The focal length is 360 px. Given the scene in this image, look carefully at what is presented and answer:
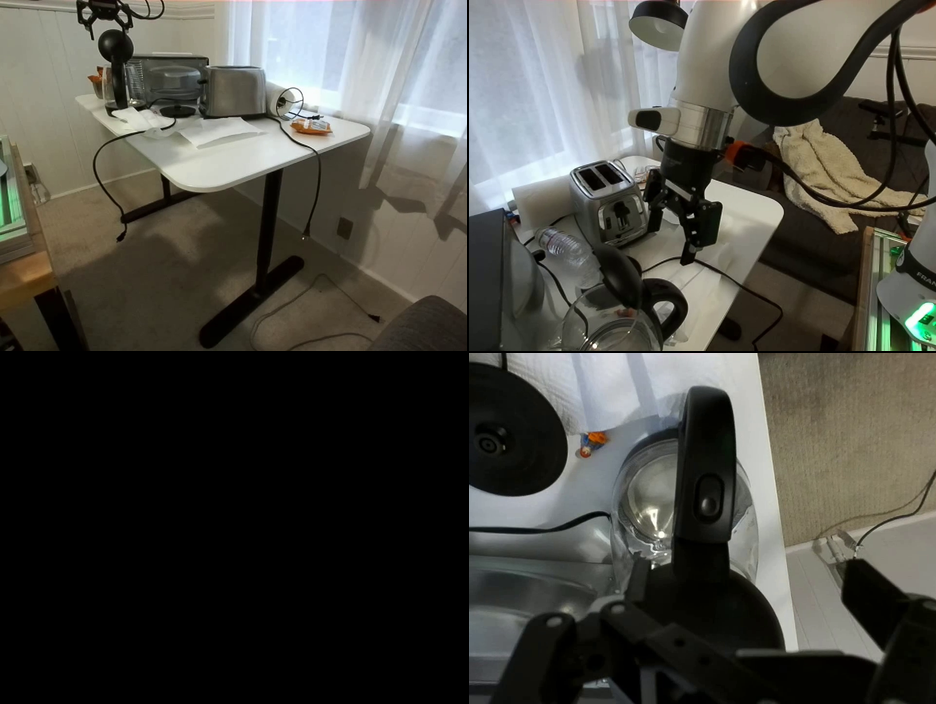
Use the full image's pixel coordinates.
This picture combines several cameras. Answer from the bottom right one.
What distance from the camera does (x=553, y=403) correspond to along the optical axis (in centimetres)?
34.9

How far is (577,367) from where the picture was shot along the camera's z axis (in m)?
0.323

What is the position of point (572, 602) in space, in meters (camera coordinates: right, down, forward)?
(-0.148, 0.085, 0.399)

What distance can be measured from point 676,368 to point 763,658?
0.278 metres

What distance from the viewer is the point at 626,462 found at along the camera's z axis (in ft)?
1.237

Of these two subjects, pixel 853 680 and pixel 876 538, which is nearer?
pixel 853 680

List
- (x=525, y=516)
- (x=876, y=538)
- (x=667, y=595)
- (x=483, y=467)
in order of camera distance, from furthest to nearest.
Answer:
(x=876, y=538), (x=525, y=516), (x=483, y=467), (x=667, y=595)

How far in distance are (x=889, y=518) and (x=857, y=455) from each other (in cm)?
35.6

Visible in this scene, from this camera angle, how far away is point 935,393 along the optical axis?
4.025ft

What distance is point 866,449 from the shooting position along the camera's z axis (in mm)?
1317

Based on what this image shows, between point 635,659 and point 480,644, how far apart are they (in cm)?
32.8

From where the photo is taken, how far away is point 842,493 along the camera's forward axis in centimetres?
142.0

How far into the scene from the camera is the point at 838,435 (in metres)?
1.274

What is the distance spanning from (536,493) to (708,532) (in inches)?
10.47

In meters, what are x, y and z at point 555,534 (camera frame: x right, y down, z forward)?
(-0.189, 0.007, 0.446)

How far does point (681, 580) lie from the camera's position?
0.228 meters

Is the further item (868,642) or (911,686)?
(868,642)
